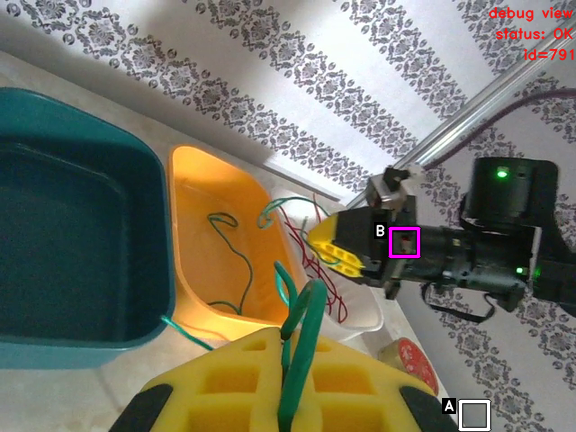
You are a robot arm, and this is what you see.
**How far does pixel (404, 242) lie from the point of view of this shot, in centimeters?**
30.9

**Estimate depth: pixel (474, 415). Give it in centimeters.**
67.9

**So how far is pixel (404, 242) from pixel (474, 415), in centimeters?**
58.2

